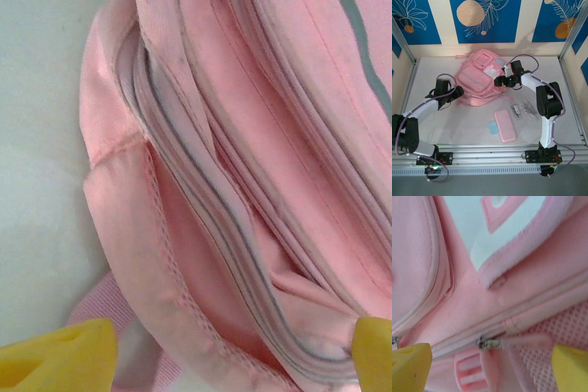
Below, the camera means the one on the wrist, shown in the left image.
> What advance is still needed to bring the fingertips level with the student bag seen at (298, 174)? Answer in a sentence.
The fingertips would come level with the student bag seen at (298, 174) after a forward move of 65mm.
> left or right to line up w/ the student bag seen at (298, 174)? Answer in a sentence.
To reach the student bag seen at (298, 174), the hand has to go right.
